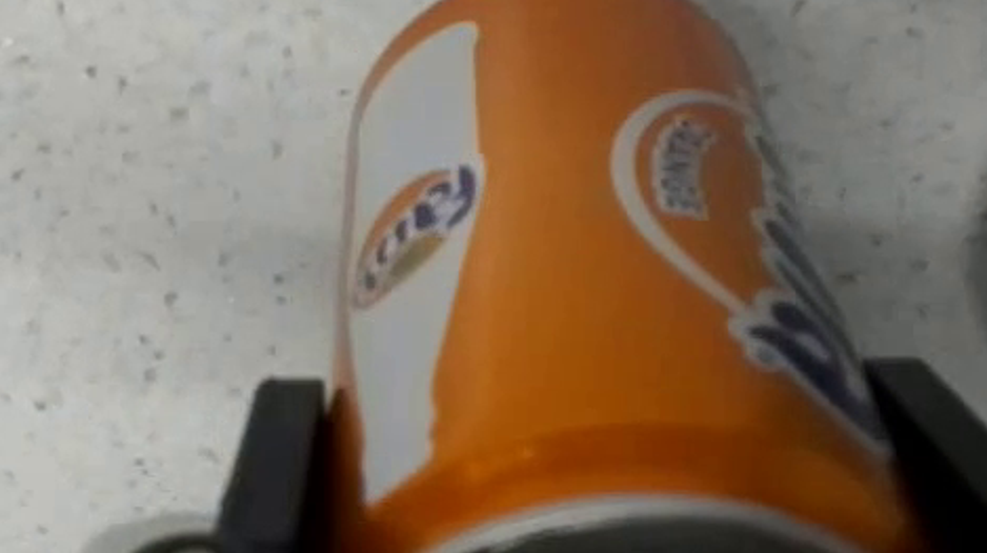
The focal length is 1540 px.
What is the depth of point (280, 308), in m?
0.264
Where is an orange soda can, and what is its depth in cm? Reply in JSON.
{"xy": [621, 533], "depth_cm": 13.0}
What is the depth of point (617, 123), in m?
0.168
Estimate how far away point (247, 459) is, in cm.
14.7
